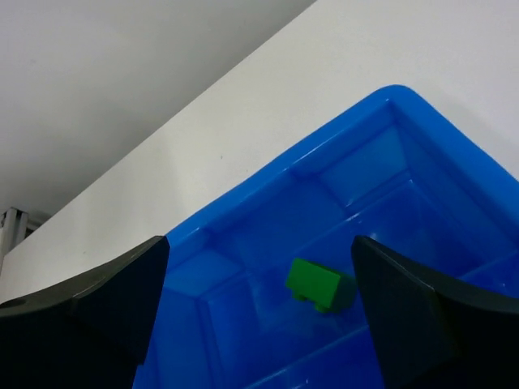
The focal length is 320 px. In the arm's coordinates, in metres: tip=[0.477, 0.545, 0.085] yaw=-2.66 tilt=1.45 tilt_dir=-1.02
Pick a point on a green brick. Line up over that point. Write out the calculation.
Green brick: at (330, 288)
Spot straight below the gripper: (310, 284)
Error right in the image ≈ 0.012 m
Error up in the image ≈ -0.004 m
Image right, in the arm's axes = (cos(yaw), sin(yaw)) = (cos(-2.66), sin(-2.66)) = (-0.886, -0.463)
Image up, in the arm's axes = (-sin(yaw), cos(yaw)) = (0.463, -0.886)
Move = error right · image right + error up · image up = 0.012 · (-0.886, -0.463) + (-0.004) · (0.463, -0.886) = (-0.012, -0.002) m
Goal = tip + move = (0.477, 0.545) + (-0.012, -0.002) = (0.465, 0.543) m
Distance to move = √((-0.012)² + (-0.002)²) = 0.012 m
Lined up to begin with (within 0.02 m)? 0.012 < 0.02, so yes
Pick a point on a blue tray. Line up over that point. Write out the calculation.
Blue tray: at (388, 173)
Spot straight below the gripper: (310, 284)
Error right in the image ≈ 0.060 m
Error up in the image ≈ 0.063 m
Image right, in the arm's axes = (cos(yaw), sin(yaw)) = (cos(-2.66), sin(-2.66)) = (-0.886, -0.463)
Image up, in the arm's axes = (-sin(yaw), cos(yaw)) = (0.463, -0.886)
Move = error right · image right + error up · image up = 0.060 · (-0.886, -0.463) + 0.063 · (0.463, -0.886) = (-0.024, -0.084) m
Goal = tip + move = (0.477, 0.545) + (-0.024, -0.084) = (0.453, 0.461) m
Distance to move = √((-0.024)² + (-0.084)²) = 0.087 m
Lined up to begin with (within 0.02 m)? 0.087 ≥ 0.02, so no
